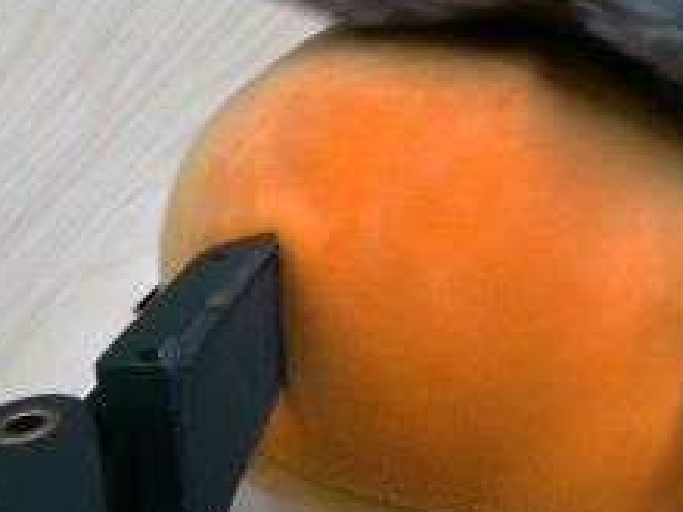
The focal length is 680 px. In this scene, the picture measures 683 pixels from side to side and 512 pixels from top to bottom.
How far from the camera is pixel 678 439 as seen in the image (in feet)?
0.286

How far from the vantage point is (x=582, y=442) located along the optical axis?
0.309ft

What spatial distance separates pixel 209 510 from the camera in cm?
7.4

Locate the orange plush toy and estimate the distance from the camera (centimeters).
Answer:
(482,311), 8.4 centimeters

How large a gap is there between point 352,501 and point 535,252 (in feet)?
0.143

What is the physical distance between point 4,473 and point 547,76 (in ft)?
0.248

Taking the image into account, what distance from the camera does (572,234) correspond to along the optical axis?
0.083 metres

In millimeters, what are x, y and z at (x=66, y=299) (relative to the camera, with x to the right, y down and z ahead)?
(-86, 14, 230)

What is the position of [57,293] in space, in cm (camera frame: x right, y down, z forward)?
(-9.0, 1.2, 23.2)

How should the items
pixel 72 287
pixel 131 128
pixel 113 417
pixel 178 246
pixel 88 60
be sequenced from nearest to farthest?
pixel 113 417
pixel 178 246
pixel 72 287
pixel 131 128
pixel 88 60

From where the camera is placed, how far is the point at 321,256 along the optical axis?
0.091 metres

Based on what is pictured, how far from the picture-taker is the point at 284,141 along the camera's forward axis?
0.316 feet

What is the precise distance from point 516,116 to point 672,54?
2.6cm

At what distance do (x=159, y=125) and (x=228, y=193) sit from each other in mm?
194

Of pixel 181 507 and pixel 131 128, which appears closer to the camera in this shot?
pixel 181 507

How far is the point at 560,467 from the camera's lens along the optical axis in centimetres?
9.6

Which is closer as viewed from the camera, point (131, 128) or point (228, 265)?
point (228, 265)

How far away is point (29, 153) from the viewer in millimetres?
275
